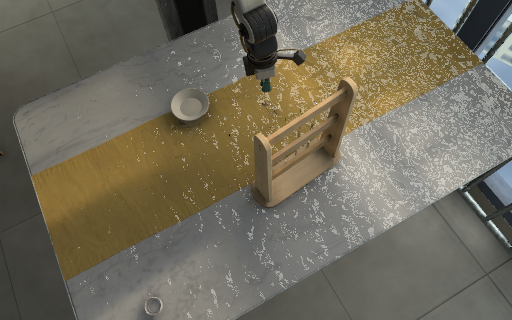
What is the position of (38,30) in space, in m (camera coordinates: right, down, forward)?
(-1.277, -0.760, 2.217)

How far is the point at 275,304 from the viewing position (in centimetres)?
157.1

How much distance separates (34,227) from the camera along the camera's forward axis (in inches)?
68.22

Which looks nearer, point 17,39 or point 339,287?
point 339,287

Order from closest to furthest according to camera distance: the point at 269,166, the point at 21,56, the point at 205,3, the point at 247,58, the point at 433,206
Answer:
the point at 269,166 < the point at 247,58 < the point at 205,3 < the point at 433,206 < the point at 21,56

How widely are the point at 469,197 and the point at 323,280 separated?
705 mm

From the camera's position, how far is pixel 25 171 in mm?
1849

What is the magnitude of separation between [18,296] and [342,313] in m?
1.371

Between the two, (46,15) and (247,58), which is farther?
(46,15)

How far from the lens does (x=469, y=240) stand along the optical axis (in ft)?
5.433

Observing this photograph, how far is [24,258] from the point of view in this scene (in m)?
1.676

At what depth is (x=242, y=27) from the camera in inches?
30.13

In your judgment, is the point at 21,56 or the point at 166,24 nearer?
the point at 166,24

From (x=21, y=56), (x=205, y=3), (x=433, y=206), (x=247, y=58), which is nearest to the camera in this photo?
(x=247, y=58)

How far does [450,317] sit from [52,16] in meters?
2.608

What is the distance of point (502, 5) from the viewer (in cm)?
116.3

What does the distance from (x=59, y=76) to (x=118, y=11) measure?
21.02 inches

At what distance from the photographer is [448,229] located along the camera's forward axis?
1678mm

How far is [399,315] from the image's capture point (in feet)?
5.056

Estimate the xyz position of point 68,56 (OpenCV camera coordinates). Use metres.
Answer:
(-1.059, -0.584, 2.132)

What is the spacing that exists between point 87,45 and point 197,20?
0.937m

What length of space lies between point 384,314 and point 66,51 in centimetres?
212.0

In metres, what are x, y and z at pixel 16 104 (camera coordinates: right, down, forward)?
(-1.275, -0.295, 2.010)
